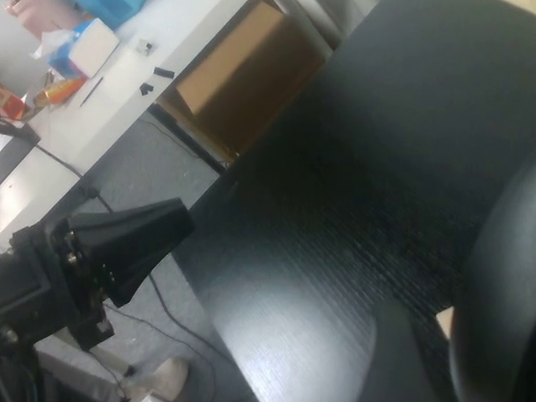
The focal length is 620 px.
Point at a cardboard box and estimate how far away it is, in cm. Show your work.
Position in the image: (242, 82)
Endpoints: (199, 126), (299, 29)
Size in pixels = √((299 − 199)² + (126 − 29)²) = 139 px
Actual size ≈ 30.9 cm
Distance = focal length × actual size ÷ size in pixels = 620 × 30.9 ÷ 139 = 137.8 cm
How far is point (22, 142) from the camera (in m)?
1.13
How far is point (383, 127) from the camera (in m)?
0.61
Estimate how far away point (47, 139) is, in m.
1.06
